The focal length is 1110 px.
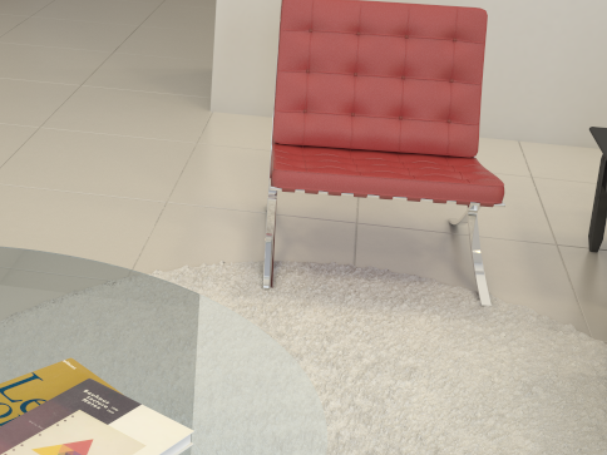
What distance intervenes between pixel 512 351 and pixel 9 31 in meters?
4.09

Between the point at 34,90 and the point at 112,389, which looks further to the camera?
the point at 34,90

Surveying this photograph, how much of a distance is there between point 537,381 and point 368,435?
574 mm

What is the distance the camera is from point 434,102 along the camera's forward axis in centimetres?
378

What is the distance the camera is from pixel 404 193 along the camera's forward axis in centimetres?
337

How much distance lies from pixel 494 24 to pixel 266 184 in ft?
4.46

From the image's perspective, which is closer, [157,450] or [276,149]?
[157,450]

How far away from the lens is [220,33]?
5025 mm

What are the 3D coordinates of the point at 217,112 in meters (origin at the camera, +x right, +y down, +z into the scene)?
(-0.40, -0.54, 5.17)

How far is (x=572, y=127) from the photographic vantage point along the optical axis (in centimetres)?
509

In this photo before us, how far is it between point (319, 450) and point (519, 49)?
3301 millimetres

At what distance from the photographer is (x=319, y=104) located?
3.77m

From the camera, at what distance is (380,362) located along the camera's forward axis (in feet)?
10.3

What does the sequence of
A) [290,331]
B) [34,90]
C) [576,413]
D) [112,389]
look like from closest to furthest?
[112,389]
[576,413]
[290,331]
[34,90]

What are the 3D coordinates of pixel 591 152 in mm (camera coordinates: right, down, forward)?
(1266, -341, 5063)

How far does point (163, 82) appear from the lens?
18.3ft

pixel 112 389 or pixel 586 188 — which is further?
pixel 586 188

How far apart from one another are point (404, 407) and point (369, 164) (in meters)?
0.93

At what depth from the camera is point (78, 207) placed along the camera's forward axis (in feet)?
13.0

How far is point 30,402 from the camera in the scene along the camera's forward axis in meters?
2.02

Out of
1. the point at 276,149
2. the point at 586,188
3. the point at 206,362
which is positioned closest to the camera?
the point at 206,362

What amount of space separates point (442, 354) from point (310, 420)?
117 centimetres

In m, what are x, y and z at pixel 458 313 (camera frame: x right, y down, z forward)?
(0.46, 0.25, 3.46)
